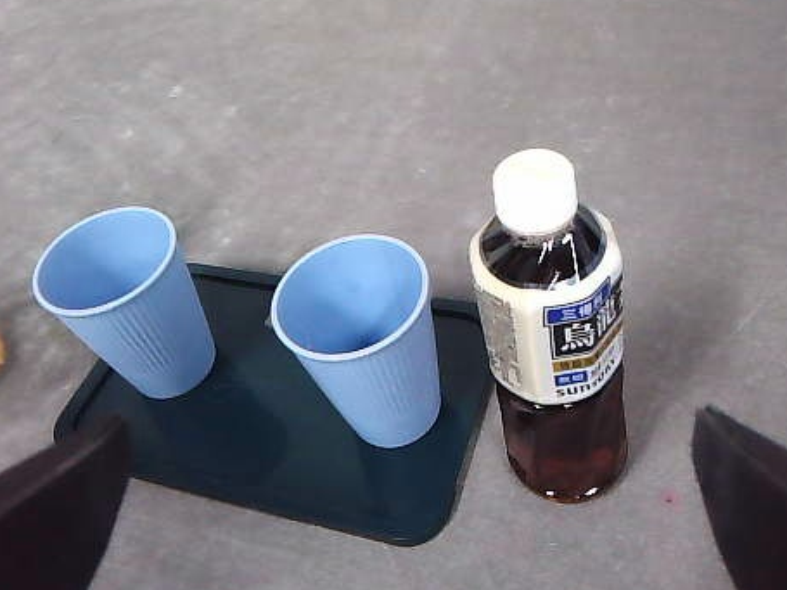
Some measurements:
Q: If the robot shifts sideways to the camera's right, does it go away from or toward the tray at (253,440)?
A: away from
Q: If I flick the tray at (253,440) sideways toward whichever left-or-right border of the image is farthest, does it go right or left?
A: right
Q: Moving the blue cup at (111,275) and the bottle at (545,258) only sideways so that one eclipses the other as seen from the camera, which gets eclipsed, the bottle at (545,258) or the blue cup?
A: the blue cup
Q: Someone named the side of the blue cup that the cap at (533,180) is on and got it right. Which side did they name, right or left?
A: right
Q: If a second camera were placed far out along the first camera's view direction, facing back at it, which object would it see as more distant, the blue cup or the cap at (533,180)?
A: the cap
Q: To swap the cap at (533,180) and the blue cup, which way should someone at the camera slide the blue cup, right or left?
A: right
